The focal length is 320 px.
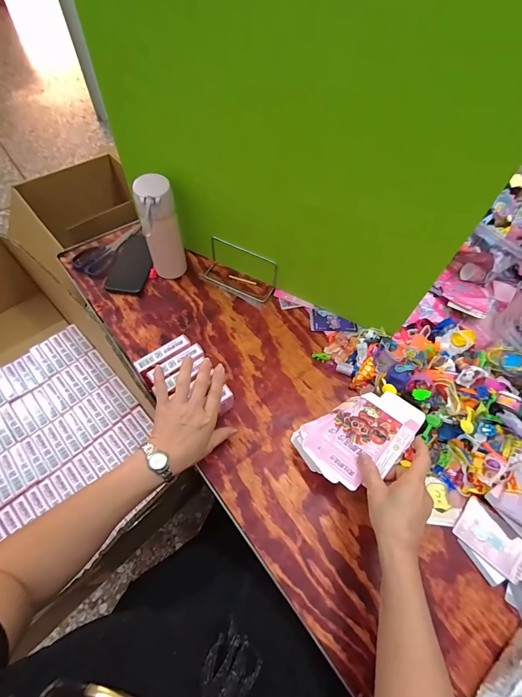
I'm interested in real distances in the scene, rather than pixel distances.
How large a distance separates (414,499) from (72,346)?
2.391ft

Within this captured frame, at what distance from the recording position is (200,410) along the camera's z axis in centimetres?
44.3

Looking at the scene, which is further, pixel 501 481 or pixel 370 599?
pixel 501 481

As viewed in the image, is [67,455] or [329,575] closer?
[329,575]

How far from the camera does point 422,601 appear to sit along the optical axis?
337 millimetres

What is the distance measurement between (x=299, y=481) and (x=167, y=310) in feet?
1.316

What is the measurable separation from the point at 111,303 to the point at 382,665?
677 millimetres

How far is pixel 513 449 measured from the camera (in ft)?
1.629

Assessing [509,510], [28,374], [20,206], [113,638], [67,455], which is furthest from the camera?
[20,206]

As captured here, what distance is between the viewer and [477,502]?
1.594ft

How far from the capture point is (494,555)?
0.449 metres

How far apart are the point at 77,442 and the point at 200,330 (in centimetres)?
31.8

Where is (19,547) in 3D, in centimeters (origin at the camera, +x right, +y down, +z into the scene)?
(-24.6, 20.3, 33.2)

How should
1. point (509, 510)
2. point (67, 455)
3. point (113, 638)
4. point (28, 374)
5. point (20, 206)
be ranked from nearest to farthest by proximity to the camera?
point (113, 638) < point (509, 510) < point (67, 455) < point (28, 374) < point (20, 206)

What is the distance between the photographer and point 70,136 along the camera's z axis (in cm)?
195.5

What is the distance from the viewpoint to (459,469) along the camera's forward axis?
1.652 ft

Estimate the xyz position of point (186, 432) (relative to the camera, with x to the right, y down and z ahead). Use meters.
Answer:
(-0.098, 0.110, 0.427)

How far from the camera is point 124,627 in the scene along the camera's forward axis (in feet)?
1.335

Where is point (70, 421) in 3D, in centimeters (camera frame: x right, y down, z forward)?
(-38.1, 14.6, 64.9)

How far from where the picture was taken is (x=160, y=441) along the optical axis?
421mm

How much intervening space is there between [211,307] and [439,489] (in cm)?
50.5

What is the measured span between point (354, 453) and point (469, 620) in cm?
24.6

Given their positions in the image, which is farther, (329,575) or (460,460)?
(460,460)
